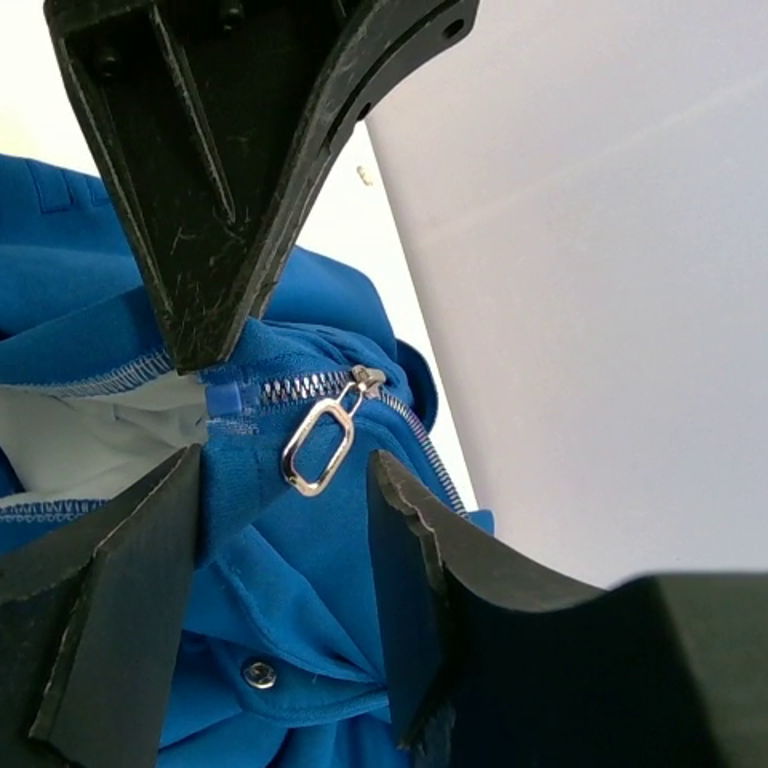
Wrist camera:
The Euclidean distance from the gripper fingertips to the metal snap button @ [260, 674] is 14.2 cm.
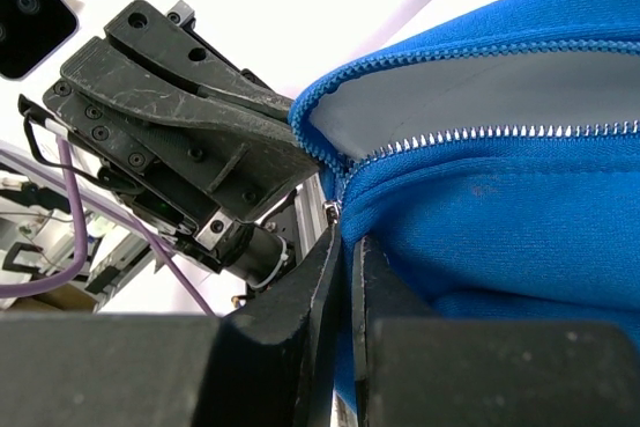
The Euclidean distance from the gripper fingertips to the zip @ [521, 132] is 6.3 cm.
